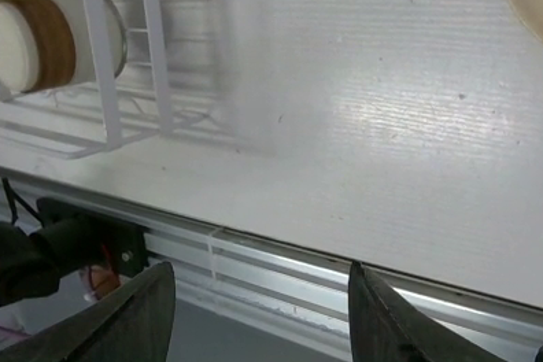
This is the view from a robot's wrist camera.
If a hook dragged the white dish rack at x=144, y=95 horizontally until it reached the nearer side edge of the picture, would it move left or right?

left

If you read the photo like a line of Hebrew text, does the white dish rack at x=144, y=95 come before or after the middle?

after

